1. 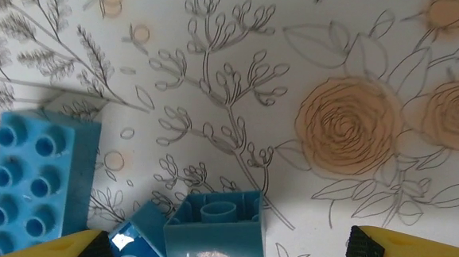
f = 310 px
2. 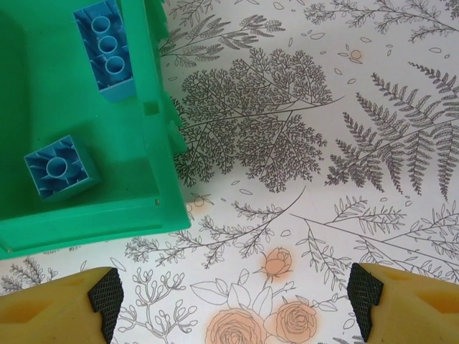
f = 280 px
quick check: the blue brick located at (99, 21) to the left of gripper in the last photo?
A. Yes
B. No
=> A
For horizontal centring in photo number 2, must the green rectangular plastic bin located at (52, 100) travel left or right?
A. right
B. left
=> A
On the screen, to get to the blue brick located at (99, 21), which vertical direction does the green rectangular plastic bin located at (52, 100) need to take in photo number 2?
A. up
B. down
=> A
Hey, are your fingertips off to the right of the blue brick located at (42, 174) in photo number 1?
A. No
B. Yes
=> B
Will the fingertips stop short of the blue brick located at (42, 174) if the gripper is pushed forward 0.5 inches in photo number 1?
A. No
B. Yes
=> B
